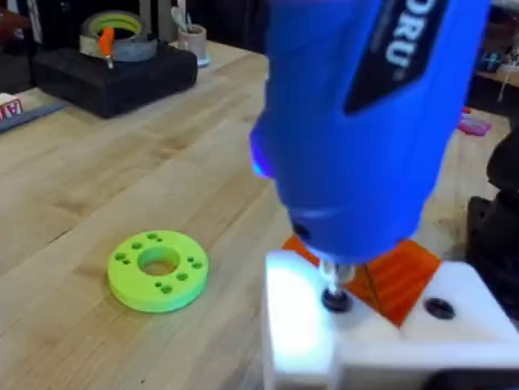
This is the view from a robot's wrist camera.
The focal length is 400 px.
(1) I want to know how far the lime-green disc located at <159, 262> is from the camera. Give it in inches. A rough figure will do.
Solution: Roughly 15 inches.
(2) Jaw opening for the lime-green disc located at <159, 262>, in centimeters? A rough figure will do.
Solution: Roughly 9 centimeters.
